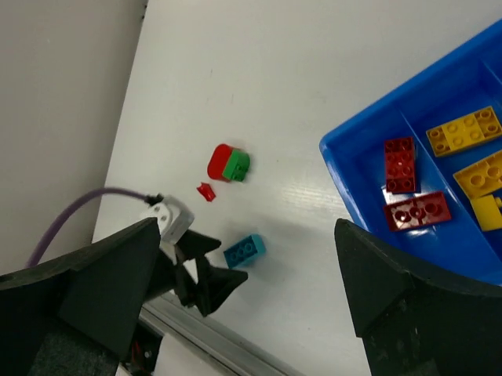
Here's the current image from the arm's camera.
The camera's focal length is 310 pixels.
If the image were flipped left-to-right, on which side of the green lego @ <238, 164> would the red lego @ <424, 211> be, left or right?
left
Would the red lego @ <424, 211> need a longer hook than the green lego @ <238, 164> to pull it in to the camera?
no
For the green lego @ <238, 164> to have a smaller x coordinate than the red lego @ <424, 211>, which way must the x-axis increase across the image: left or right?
right
